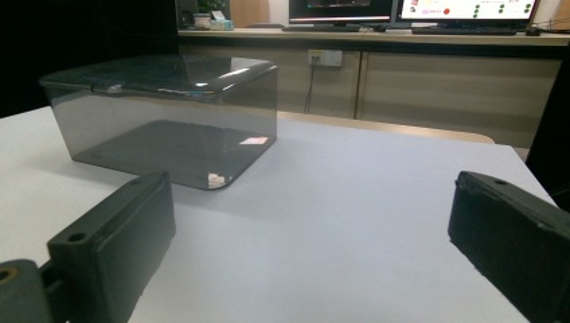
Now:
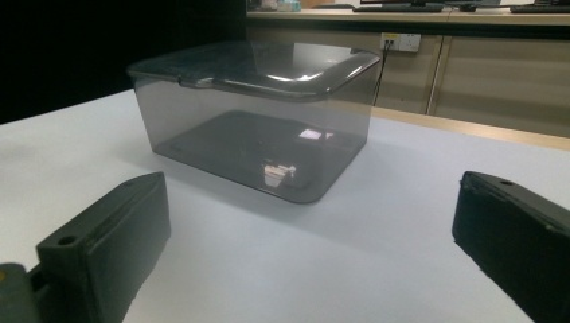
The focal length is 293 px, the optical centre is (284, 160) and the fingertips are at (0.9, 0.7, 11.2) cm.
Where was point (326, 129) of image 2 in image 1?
[231, 128]
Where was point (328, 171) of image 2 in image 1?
[236, 163]
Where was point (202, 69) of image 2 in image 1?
[114, 77]
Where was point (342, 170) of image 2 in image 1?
[251, 162]
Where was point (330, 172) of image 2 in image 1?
[237, 164]
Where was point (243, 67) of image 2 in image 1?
[152, 75]
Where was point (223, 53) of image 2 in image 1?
[138, 64]
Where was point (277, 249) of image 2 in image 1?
[187, 227]
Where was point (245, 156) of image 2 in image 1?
[163, 157]
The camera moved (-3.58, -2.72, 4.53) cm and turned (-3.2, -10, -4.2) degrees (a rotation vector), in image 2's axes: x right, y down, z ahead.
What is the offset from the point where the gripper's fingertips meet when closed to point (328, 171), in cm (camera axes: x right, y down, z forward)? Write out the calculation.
Same point in image 1: (236, 163)
Lens distortion: small
Without the rotation = (236, 163) rotated by (3.2, 10, 4.2) degrees = (288, 145)
Parallax in x = 288 - 328 = -40 px
Pixels from centre = 288 - 284 = 4 px
Depth = (focal length * move right - pixels from centre * move ahead) / parallax = (293 * (-3.58) - 4 * 4.53) / (-40) = (-1048.94 - 18.12) / (-40) = -1067.06 / (-40) = 26.7 cm
Right of the camera = (x - centre x) * depth / focal length = (328 - 284) * 26.7 / 293 = 4.0 cm
Down from the camera = (y - centre y) * depth / focal length = (171 - 160) * 26.7 / 293 = 1.0 cm
From the fingertips = (right, down, depth) - fingertips = (4.0, 1.0, 26.7) - (0.9, 0.7, 11.2) = (3.1, 0.3, 15.5) cm
If I closed now, would that point be between the fingertips? no
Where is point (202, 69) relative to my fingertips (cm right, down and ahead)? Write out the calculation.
Same point in image 1: (114, 77)
Lens distortion: small, but there's too little parallax to triangulate reliably
Depth by eye ≈ 26.3 cm
Right of the camera = (x - centre x) * depth / focal length = (202 - 284) * 26.3 / 293 = -7.4 cm
Down from the camera = (y - centre y) * depth / focal length = (69 - 160) * 26.3 / 293 = -8.2 cm
From the fingertips = (right, down, depth) - fingertips = (-7.4, -8.2, 26.3) - (0.9, 0.7, 11.2) = (-8.3, -8.9, 15.1) cm
If I closed now, would that point be between the fingertips? no
